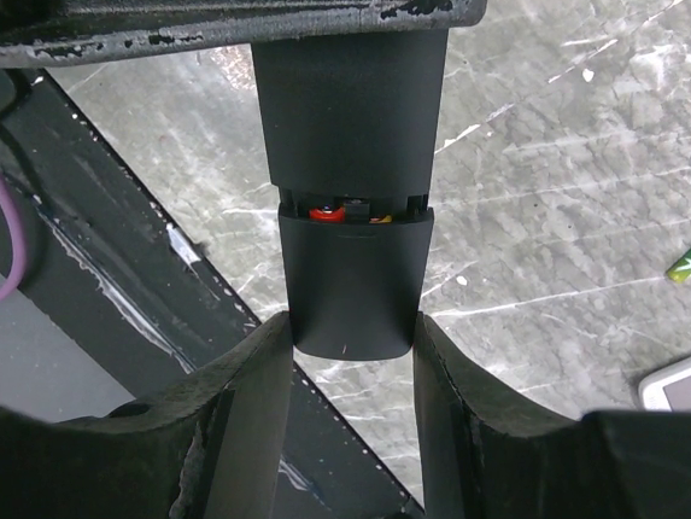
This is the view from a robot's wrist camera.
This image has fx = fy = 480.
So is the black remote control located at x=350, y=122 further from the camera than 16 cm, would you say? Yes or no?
No.
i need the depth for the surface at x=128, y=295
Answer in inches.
12.9 in.
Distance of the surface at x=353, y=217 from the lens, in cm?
11.9 cm.
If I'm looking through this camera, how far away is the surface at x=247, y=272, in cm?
32.0 cm.
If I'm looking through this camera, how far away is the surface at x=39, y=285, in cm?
32.6 cm.
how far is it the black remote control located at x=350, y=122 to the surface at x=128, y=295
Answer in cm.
27.9 cm.
